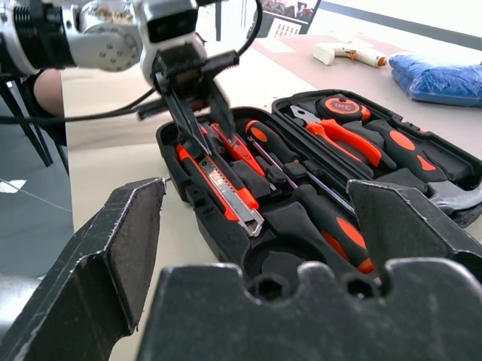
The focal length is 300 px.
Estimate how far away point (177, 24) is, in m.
0.224
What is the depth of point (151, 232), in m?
0.085
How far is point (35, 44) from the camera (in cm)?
28.6
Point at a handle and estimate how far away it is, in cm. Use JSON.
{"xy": [272, 142], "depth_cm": 32.2}
